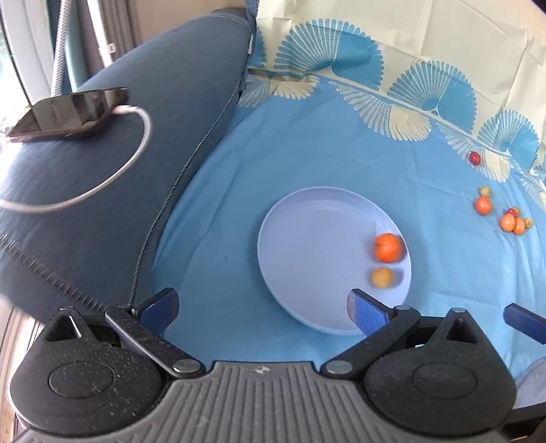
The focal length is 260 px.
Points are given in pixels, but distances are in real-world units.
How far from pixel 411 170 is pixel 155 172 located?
1.376 ft

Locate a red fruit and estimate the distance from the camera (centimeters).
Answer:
[474,158], 46.1 centimeters

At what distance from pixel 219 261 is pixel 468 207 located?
45.7 cm

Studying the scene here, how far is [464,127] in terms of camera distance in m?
0.523

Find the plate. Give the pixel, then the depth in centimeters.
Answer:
(307, 219), 33.1 centimeters

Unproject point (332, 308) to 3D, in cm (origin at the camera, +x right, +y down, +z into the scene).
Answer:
(6.7, 9.6, 27.2)

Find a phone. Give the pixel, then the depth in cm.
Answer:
[70,113], 18.6 cm

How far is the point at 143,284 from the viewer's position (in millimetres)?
246

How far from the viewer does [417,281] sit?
305 millimetres

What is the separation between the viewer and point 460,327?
0.245 ft

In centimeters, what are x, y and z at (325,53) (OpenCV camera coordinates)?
(11.9, -37.4, 47.9)

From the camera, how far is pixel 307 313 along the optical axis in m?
0.265

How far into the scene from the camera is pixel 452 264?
0.323 meters

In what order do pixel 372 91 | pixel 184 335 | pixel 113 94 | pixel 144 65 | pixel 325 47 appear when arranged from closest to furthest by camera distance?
pixel 113 94 < pixel 184 335 < pixel 144 65 < pixel 325 47 < pixel 372 91

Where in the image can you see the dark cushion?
(133,170)

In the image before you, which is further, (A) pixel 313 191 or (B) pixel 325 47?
(B) pixel 325 47

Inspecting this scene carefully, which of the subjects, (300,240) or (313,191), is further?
(313,191)

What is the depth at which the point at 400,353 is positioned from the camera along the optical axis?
0.061m

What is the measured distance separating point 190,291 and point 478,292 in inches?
16.33

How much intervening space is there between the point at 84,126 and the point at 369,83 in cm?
58.3

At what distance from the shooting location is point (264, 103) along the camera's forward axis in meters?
0.471

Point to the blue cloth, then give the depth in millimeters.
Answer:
(341,135), 447 millimeters
